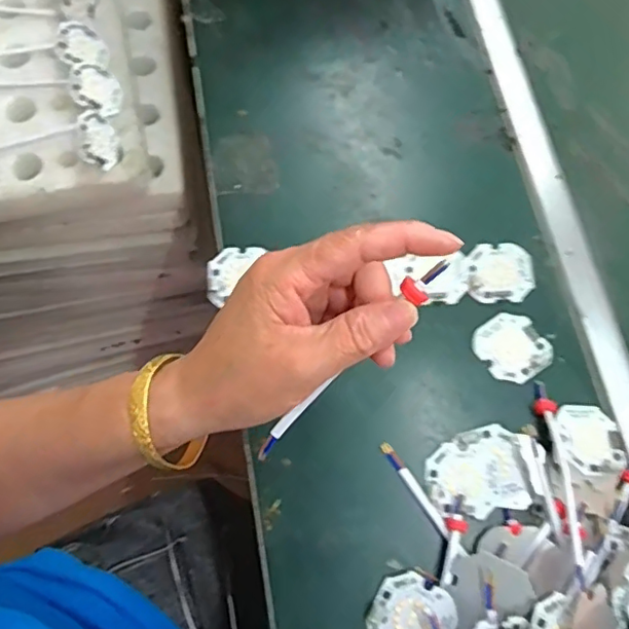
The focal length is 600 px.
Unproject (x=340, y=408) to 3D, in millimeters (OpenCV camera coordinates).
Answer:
(18, 65, 411)

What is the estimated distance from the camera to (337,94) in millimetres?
499

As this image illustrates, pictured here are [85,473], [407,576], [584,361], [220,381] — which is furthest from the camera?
[584,361]

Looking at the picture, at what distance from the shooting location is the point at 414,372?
419mm

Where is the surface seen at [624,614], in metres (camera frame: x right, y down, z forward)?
(0.182, 0.176, 0.351)

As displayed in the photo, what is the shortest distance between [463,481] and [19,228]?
463mm

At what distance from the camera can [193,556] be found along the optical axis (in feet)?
1.623

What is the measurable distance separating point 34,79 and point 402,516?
0.496 metres

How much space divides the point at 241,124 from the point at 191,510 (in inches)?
13.13

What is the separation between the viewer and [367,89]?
1.654 feet

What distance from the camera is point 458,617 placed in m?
0.354

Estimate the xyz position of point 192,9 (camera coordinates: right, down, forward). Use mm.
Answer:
(-108, -270, 530)

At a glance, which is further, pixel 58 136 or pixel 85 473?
pixel 58 136

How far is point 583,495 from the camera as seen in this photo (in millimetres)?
386

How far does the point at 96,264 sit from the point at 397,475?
1.379ft

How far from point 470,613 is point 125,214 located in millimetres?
453

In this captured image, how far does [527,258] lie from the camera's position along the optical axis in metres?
0.452

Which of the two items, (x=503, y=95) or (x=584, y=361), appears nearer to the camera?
(x=584, y=361)

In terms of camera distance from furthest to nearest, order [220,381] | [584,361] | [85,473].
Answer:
[584,361] → [85,473] → [220,381]

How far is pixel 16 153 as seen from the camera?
524mm

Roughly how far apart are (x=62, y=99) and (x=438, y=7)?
348 mm

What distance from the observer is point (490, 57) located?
519mm

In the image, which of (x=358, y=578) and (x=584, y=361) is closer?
(x=358, y=578)
